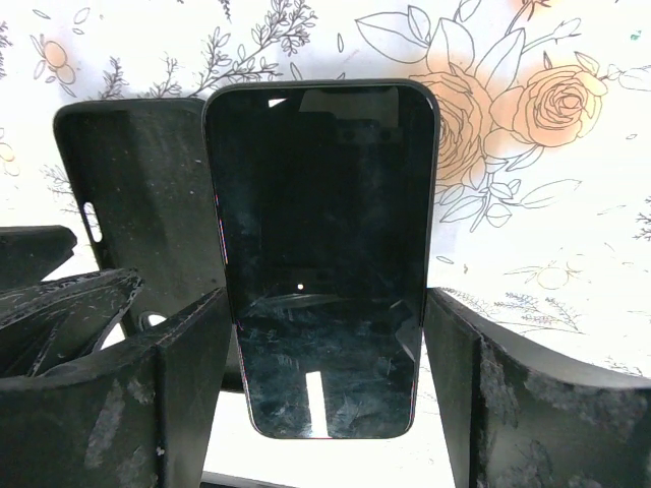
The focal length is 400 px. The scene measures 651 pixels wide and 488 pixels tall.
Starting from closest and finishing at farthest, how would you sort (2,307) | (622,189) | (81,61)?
1. (2,307)
2. (622,189)
3. (81,61)

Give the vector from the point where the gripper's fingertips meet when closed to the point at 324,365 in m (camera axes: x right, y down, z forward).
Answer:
(0.000, 0.027, 0.007)

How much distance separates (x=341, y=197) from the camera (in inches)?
4.97

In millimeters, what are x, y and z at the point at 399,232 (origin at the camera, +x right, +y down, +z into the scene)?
(23, -5, 131)

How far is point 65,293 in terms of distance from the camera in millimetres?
132

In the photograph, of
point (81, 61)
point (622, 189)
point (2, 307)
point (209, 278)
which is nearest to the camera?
point (2, 307)

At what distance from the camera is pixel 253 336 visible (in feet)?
0.498

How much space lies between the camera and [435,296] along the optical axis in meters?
0.134

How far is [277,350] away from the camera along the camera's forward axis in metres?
0.154

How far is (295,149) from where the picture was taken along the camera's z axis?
120mm

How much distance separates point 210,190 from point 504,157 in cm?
11.8

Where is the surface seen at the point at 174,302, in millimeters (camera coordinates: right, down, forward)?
(-81, 28, 207)

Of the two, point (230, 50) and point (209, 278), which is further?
point (209, 278)

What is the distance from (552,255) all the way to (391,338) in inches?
2.83

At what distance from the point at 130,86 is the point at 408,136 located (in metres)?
0.116

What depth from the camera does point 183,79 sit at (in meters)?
0.154

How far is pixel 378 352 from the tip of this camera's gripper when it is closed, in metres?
0.029

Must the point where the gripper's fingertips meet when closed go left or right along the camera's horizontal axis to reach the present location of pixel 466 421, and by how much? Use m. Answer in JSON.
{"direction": "right", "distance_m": 0.037}

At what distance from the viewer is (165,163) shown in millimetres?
170

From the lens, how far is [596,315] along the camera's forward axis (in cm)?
16.3

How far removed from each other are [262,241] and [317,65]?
66 millimetres

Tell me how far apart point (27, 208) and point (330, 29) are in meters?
0.178

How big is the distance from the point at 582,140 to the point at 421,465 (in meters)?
0.192

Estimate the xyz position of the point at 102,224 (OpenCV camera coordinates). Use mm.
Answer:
(-111, -12, 193)

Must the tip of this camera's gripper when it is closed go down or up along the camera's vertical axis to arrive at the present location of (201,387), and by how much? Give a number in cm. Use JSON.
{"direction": "down", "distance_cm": 2.1}

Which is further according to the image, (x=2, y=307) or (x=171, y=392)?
(x=2, y=307)

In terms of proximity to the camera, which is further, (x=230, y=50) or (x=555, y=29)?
(x=230, y=50)
